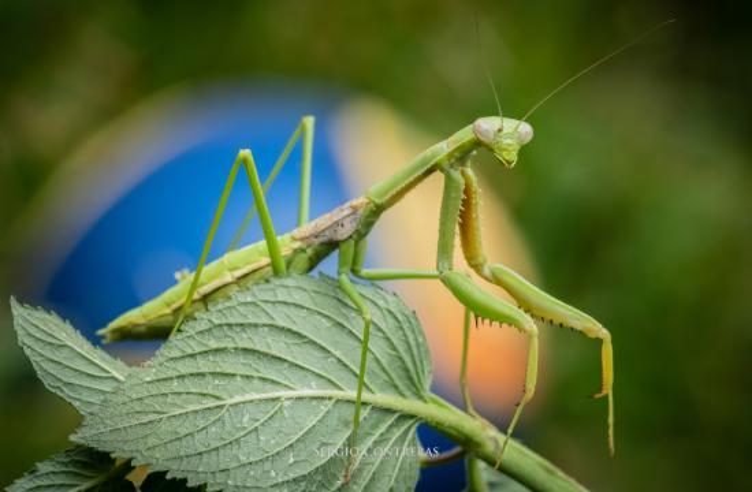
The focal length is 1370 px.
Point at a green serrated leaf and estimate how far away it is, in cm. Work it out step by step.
Position in the image: (66, 358)
Edge pixels: (11, 308), (107, 394)
Apparent size = √((107 - 11)² + (394 - 308)²) = 129 px
Actual size ≈ 1.7 cm
Depth = focal length · actual size / apparent size = 1370 · 1.7 / 129 = 18.1 cm
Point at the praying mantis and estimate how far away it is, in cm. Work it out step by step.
Position in the image: (353, 249)
Edge pixels: (103, 331), (599, 323)
Apparent size = √((599 - 103)² + (331 - 323)²) = 496 px
Actual size ≈ 8.3 cm
Depth = focal length · actual size / apparent size = 1370 · 8.3 / 496 = 22.9 cm
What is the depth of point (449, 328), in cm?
33.3
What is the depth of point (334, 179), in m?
0.350
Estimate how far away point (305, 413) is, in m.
0.183
